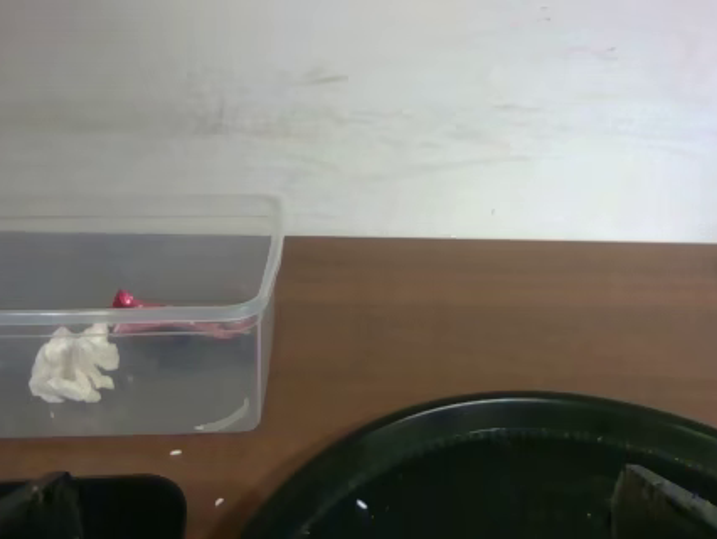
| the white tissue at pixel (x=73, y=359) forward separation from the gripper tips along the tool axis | 184 mm |
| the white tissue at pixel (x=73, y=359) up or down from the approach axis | down |
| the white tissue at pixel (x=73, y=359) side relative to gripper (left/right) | left |
